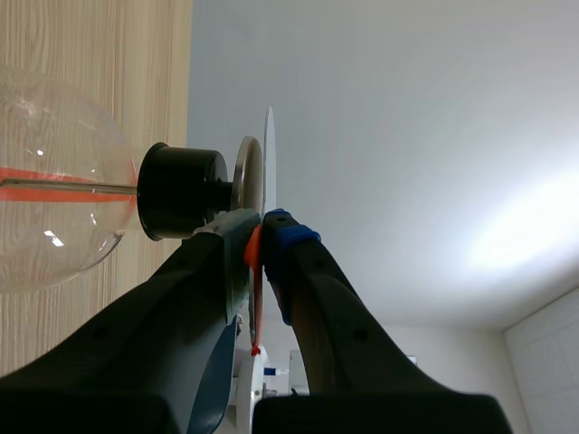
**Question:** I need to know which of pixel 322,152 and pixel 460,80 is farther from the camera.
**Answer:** Checking pixel 322,152 against pixel 460,80, the farther from the camera turns out to be pixel 322,152.

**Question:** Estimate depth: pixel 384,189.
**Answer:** Pixel 384,189 lies at roughly 137.2 cm from the camera.

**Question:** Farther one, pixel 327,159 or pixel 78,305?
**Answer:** Given pixel 327,159 and pixel 78,305, the farther one from the lens is pixel 327,159.

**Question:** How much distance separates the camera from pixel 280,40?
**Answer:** From where the picture was taken, pixel 280,40 is about 88.8 cm away.

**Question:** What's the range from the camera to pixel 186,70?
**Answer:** Pixel 186,70 lies at roughly 50.1 cm from the camera.

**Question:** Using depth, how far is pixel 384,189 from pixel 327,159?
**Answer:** The direct distance between pixel 384,189 and pixel 327,159 works out to 28.2 cm.

